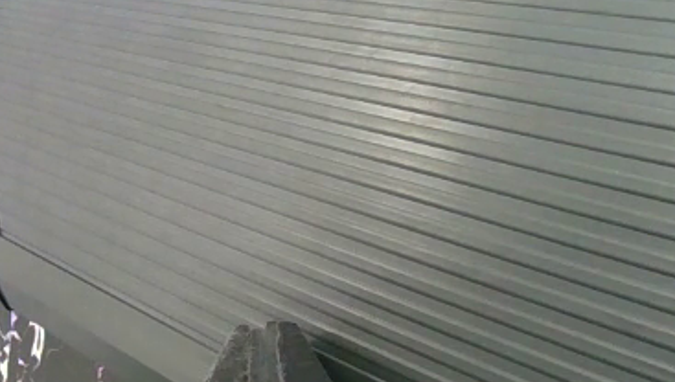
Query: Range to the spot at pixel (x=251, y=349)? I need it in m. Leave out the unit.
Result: 0.128
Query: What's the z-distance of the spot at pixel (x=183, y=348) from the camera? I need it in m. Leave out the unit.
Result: 0.170
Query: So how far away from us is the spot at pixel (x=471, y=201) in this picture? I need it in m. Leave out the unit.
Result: 0.133
